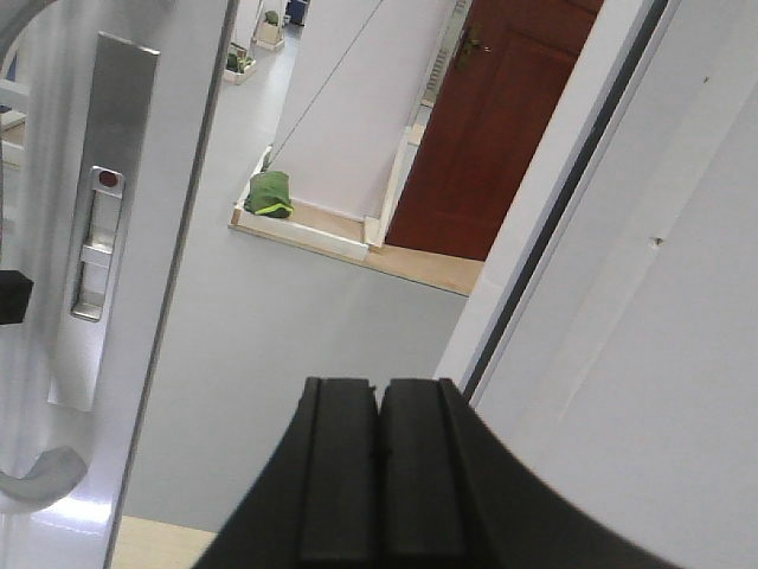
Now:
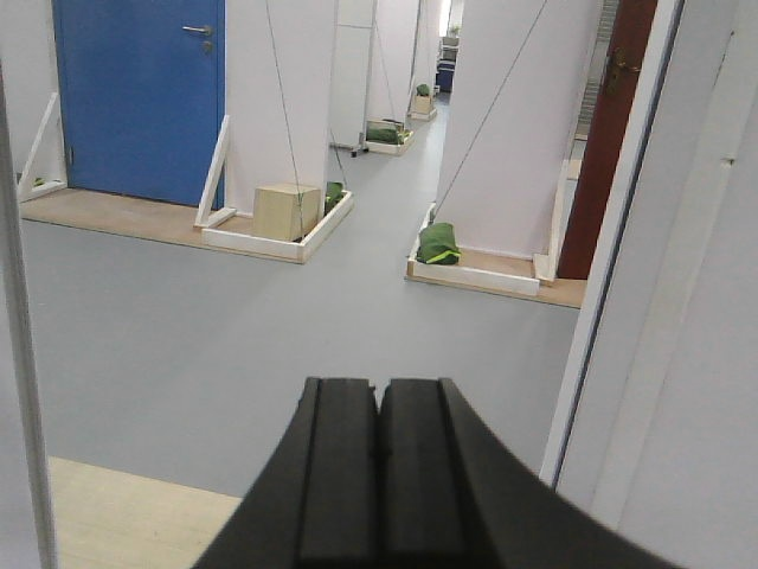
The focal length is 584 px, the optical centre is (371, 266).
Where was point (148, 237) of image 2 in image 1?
out of view
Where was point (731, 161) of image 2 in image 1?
[660, 242]
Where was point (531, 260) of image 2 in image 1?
[362, 222]
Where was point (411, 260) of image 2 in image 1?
[238, 208]
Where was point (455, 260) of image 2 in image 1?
[286, 214]
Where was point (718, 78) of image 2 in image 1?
[673, 139]
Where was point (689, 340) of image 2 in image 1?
[563, 441]
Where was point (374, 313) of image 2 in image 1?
[189, 264]
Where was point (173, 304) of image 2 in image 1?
out of view
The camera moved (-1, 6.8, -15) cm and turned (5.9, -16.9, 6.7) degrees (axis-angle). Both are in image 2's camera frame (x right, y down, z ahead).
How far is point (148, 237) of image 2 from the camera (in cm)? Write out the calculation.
In image 1: out of view, so can't triangulate
Depth ≈ 301.8 cm
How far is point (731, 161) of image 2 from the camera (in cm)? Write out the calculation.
In image 1: (660, 242)
Lens distortion: small
With the camera's turn undone = (660, 242) rotated by (-5.9, 16.9, -6.7) degrees = (916, 251)
Shift in x = 916 − 731 = 185 px
Pixels from centre = 916 − 371 = 545 px
Depth = (focal length × move right − pixels from centre × move ahead) / shift = (584 × (-1) − 545 × (-15)) / 185 = (-584 − (-8175)) / 185 = 7591 / 185 = 41.0 cm
